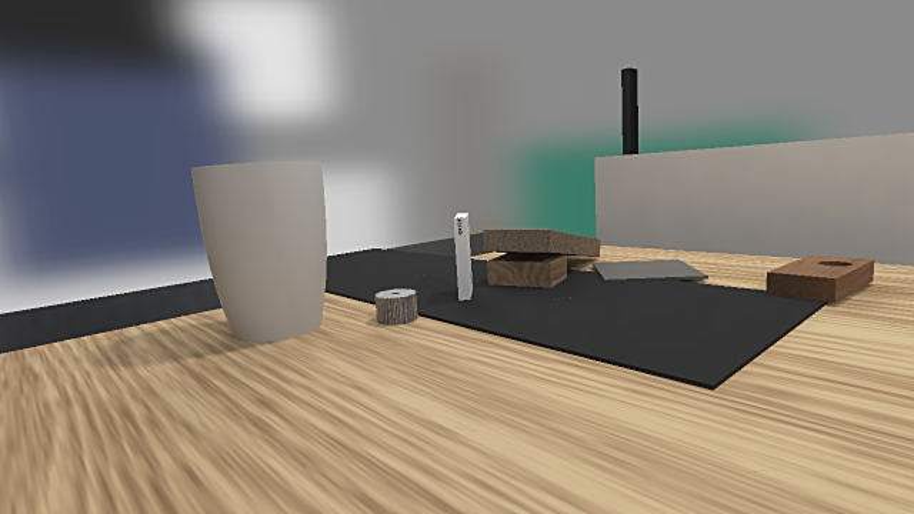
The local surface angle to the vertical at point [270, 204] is 2°.
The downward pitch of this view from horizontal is 9°.
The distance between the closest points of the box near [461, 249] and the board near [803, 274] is 0.250m.
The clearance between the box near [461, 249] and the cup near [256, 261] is 0.112m.
